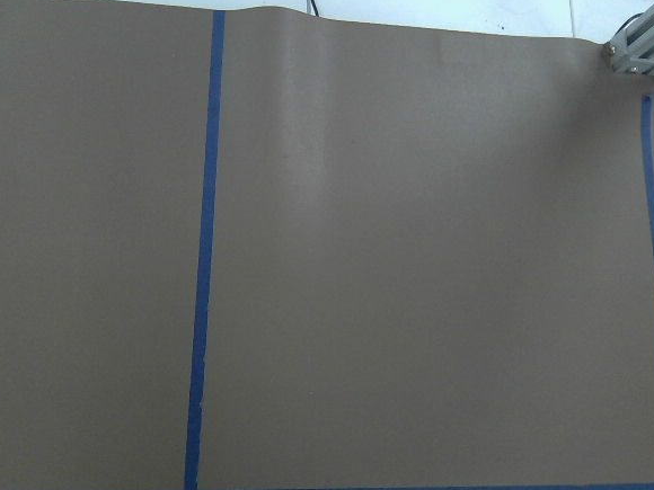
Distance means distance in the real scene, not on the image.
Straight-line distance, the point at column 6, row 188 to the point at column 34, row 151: four centimetres.
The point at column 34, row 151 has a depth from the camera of forty-two centimetres.
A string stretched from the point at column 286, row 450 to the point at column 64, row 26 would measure thirty-nine centimetres.
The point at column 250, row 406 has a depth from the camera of forty centimetres.
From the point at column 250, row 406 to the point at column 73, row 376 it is thirteen centimetres.
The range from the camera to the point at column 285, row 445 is thirty-nine centimetres.
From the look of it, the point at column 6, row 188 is forty-one centimetres from the camera.
